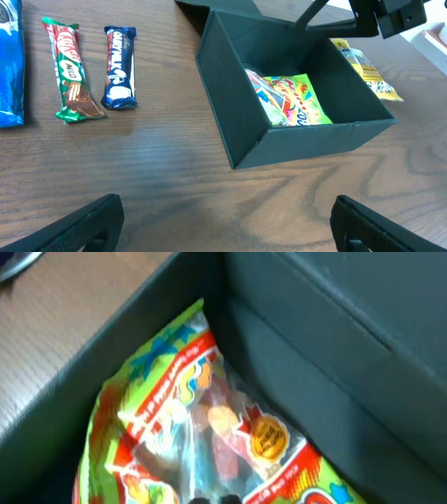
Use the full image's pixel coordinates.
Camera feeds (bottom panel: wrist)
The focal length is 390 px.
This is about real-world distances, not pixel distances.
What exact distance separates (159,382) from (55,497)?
0.295ft

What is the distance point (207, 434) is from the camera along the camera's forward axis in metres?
0.173

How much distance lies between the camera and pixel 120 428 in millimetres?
172

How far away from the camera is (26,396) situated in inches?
8.39

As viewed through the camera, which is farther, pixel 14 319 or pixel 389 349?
pixel 14 319

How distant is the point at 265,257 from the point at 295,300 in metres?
0.022

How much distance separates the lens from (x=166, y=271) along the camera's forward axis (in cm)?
13.6

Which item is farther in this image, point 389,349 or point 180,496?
point 180,496

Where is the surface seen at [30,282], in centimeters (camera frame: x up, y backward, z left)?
(5.5, -22.0, 11.1)

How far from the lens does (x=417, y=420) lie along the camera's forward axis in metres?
0.157

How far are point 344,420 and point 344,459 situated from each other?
0.019m

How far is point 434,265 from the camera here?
0.480 feet

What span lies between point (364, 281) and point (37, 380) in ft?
0.573

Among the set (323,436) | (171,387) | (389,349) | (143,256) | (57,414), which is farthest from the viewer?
(143,256)

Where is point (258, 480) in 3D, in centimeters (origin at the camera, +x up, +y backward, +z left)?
(-4.8, -18.0, -1.6)

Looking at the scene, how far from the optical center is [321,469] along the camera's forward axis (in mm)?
189

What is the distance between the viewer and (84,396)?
0.517 feet
